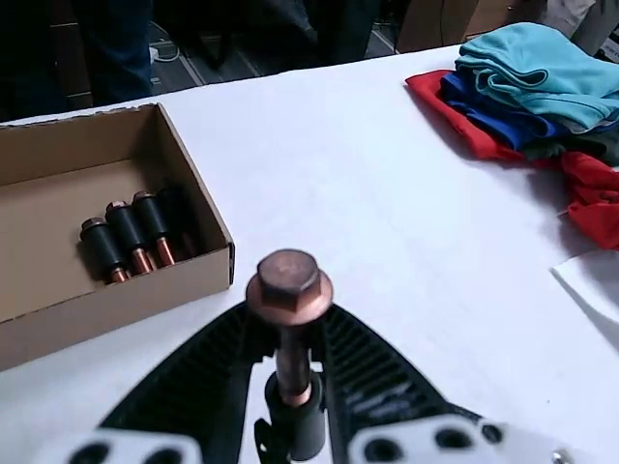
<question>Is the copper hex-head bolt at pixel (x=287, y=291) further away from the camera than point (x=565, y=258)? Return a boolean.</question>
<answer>False</answer>
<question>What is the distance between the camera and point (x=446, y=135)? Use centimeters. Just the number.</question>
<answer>48.4</answer>
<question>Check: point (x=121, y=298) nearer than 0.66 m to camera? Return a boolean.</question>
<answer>True</answer>
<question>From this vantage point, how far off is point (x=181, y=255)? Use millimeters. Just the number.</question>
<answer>334</answer>
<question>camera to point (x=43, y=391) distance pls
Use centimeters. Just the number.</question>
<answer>26.0</answer>
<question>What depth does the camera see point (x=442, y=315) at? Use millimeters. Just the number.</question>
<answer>334</answer>
